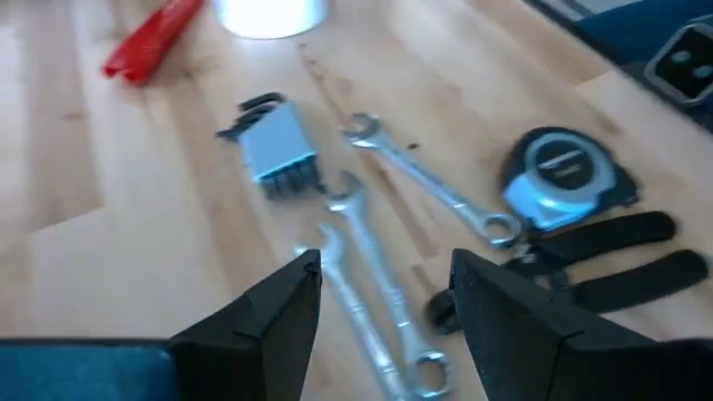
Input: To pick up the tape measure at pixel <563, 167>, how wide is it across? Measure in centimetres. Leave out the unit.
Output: 6.6
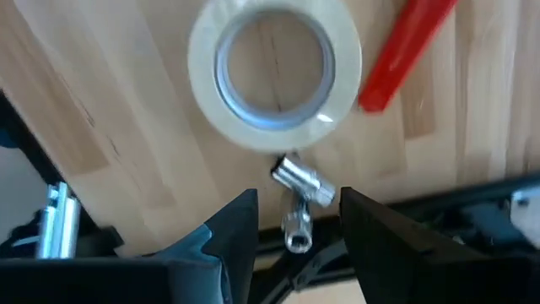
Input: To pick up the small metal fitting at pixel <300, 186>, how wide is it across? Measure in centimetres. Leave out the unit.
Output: 2.4
